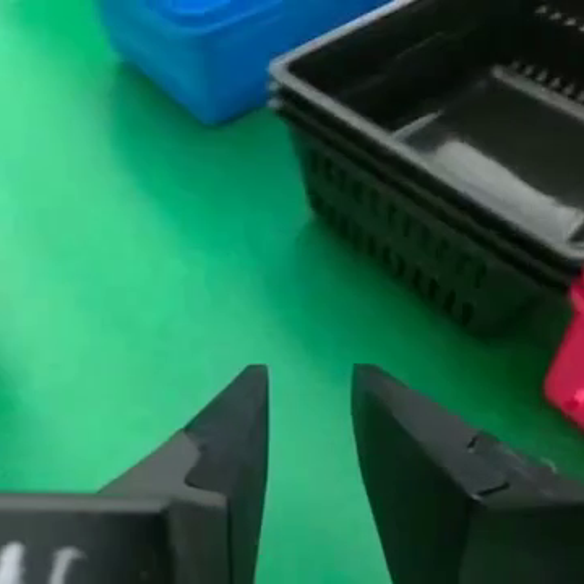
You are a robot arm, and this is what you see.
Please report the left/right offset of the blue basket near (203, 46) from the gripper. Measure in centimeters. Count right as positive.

-3.2

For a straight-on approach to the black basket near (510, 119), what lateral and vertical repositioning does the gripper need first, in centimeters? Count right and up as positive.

(10.5, 4.8)

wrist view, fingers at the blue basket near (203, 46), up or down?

up

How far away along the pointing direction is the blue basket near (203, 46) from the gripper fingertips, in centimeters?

13.3

